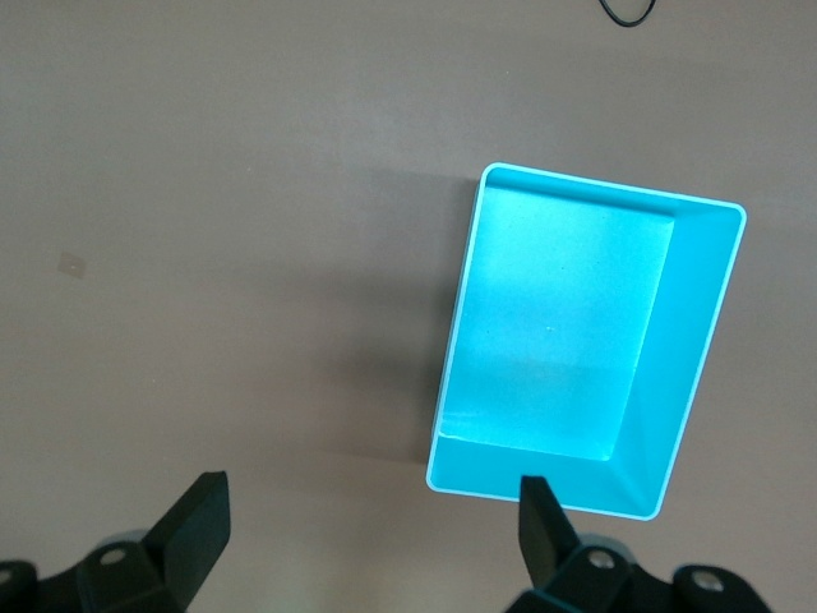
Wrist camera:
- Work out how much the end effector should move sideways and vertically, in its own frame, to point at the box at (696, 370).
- right by 29.1 cm and down by 3.7 cm
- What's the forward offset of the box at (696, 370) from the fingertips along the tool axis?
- 30.9 cm
